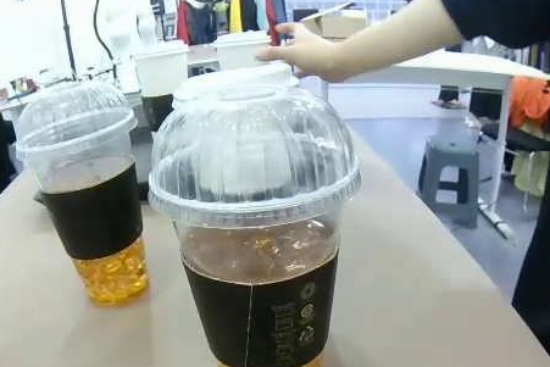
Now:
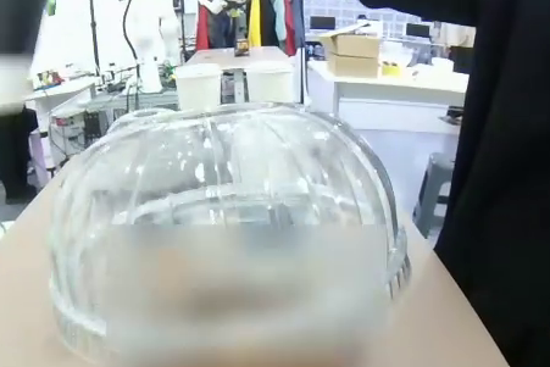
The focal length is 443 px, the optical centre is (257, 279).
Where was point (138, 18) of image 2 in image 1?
[111, 18]
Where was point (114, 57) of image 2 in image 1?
[91, 60]
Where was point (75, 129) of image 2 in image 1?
hidden
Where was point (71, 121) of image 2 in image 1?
hidden
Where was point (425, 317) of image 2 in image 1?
[462, 334]
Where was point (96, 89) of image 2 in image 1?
hidden
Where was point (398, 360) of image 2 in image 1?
out of view
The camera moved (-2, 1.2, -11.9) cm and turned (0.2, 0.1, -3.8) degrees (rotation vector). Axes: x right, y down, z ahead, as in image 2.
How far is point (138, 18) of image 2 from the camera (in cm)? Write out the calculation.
In image 1: (111, 18)
Lens distortion: too large to triangulate
Depth by eye ~ 202.6 cm
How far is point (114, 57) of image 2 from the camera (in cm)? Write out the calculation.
In image 1: (91, 60)
Lens distortion: too large to triangulate
Depth by eye ~ 237.3 cm
